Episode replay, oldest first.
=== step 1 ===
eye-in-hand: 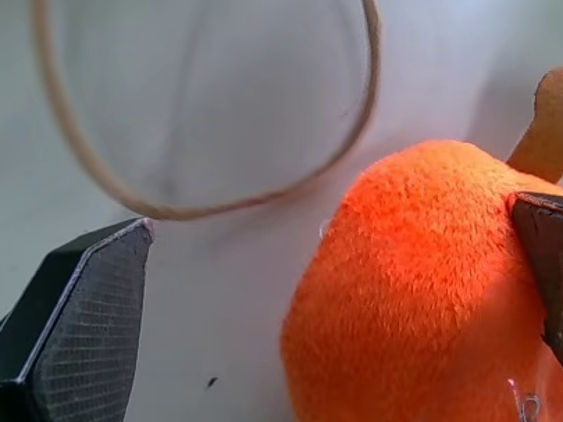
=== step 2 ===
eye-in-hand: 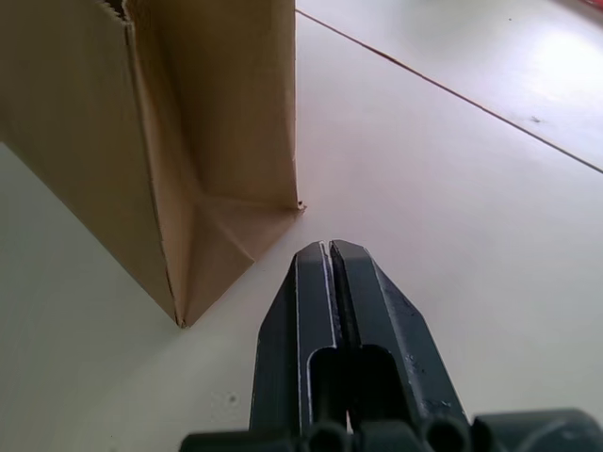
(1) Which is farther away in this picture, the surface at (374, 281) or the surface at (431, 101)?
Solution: surface at (431, 101)
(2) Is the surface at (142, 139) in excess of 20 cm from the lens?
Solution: No
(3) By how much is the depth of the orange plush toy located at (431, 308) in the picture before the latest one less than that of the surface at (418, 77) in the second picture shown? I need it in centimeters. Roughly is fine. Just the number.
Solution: 16
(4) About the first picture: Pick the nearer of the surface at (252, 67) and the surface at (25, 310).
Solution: surface at (25, 310)
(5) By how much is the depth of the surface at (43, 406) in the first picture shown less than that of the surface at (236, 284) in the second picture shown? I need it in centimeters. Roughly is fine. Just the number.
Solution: 9
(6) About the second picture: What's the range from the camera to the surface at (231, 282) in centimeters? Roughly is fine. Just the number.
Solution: 15
